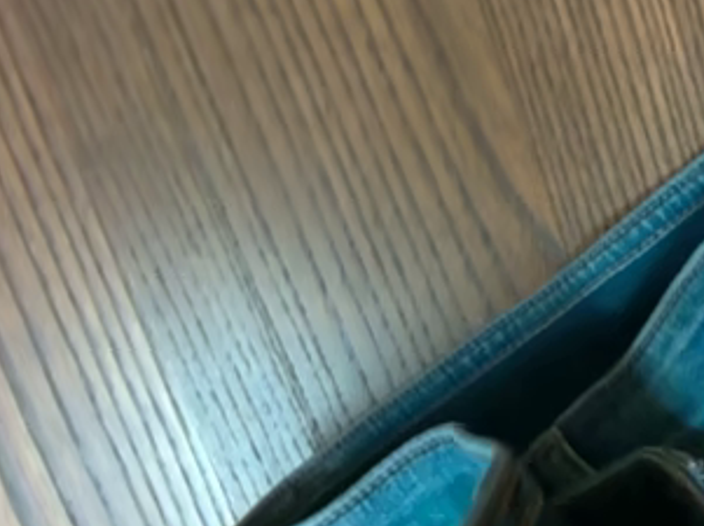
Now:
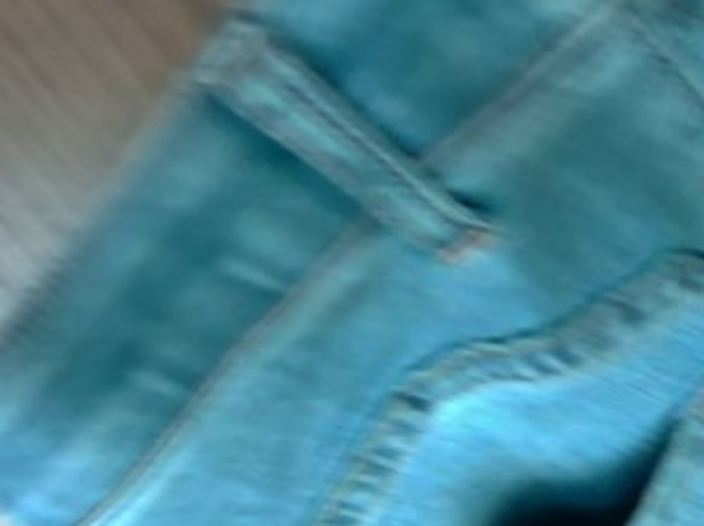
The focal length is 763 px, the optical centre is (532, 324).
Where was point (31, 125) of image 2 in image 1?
[371, 288]
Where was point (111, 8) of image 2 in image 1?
[462, 211]
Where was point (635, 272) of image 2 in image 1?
out of view
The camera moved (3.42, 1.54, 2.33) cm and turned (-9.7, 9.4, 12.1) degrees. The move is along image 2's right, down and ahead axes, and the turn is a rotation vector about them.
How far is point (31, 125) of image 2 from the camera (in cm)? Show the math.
In image 1: (371, 288)
Lens distortion: small
Corrected for the turn = (371, 288) rotated by (9.7, -9.4, -12.1) degrees = (212, 203)
Shift in x = 212 - 31 = 181 px
Pixels from centre = 212 - 532 = -320 px
Depth = (focal length * move right - pixels from centre * move ahead) / shift = (763 * 3.42 - (-320) * 2.33) / 181 = (2609.46 - (-745.6)) / 181 = 3355.06 / 181 = 18.5 cm
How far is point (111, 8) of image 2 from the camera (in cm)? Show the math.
In image 1: (462, 211)
Lens distortion: small
Corrected for the turn = (462, 211) rotated by (9.7, -9.4, -12.1) degrees = (289, 102)
Shift in x = 289 - 111 = 178 px
Pixels from centre = 289 - 532 = -243 px
Depth = (focal length * move right - pixels from centre * move ahead) / shift = (763 * 3.42 - (-243) * 2.33) / 178 = (2609.46 - (-566.19)) / 178 = 3175.65 / 178 = 17.8 cm
